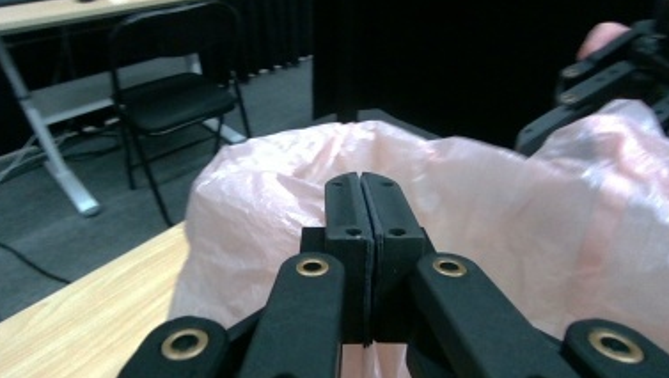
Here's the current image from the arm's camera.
How far off is the point at (261, 259) from whoever took this picture? I need it in m. Just the number. 0.12
Need depth of the point at (267, 77) from the camera. I need it in m. Just the number. 2.60
How far does the camera sit from the point at (288, 118)? I need it in m. Just the number. 2.15
What is the Euclidean distance between the point at (267, 77) and the point at (394, 80)? I need it in m. Just the number. 1.29
How far away does the point at (137, 219) sit from the point where this was shot? I need it in m. Just the number. 1.51
Distance of the point at (245, 2) from the lens? I need it in m. Just the number. 2.28
is the point at (536, 9) nearer to camera compared to the point at (394, 80) Yes
